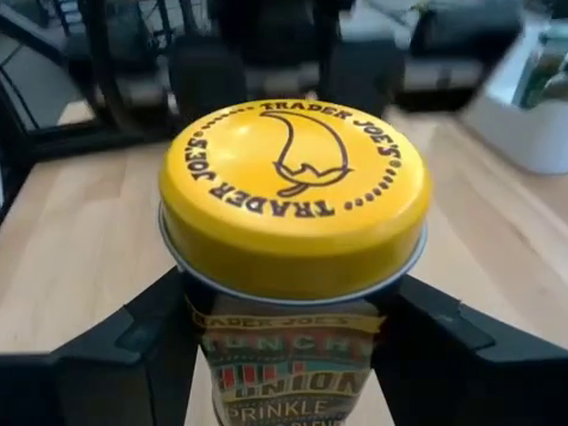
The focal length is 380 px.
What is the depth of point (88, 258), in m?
0.379
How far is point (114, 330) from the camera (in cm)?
6.5
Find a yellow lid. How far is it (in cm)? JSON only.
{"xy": [295, 181], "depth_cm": 5.9}
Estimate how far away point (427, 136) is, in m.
0.465
